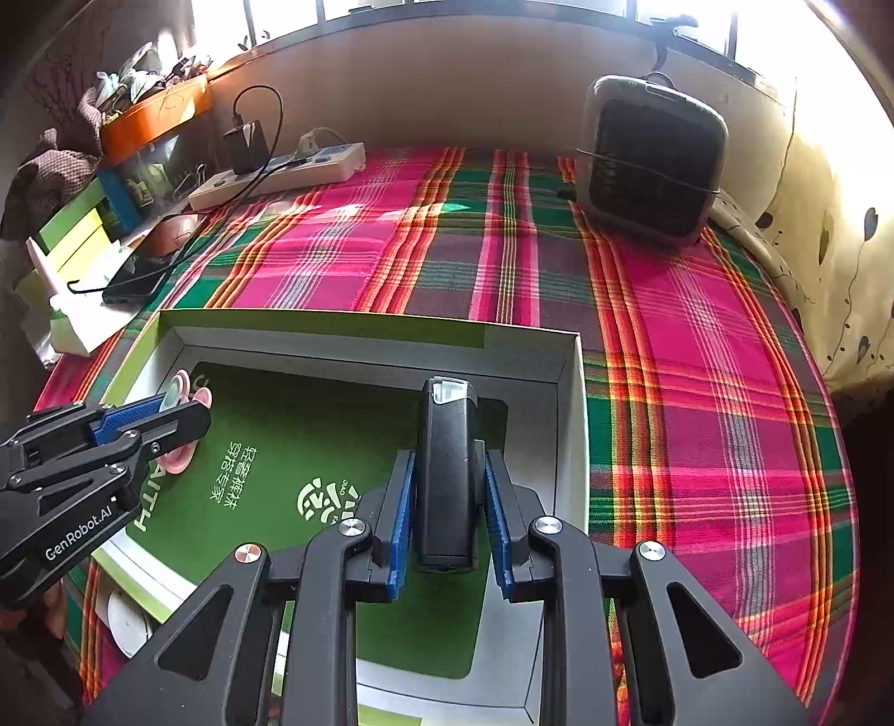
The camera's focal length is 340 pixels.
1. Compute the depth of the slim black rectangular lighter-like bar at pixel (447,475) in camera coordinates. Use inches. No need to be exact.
~4 inches
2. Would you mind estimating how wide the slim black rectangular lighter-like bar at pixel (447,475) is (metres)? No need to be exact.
~0.02 metres
